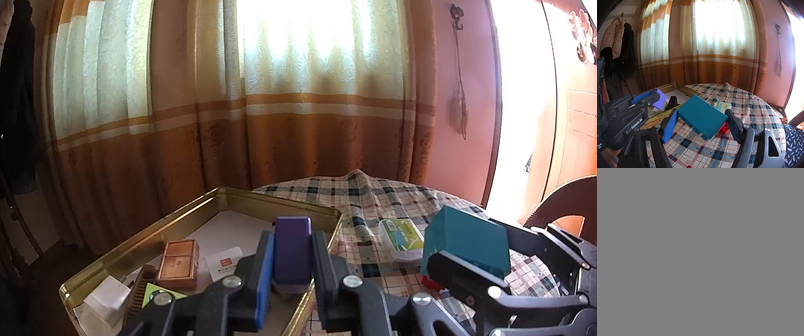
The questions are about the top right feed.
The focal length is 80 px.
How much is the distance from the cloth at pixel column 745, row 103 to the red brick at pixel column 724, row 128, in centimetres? 18.2
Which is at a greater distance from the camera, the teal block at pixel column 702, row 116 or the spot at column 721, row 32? spot at column 721, row 32
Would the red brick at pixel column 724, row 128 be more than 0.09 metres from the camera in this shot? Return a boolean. True
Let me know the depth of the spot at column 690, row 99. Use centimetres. 12.1
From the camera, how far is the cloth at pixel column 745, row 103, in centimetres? 29.7
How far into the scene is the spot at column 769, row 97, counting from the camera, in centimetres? 63.2
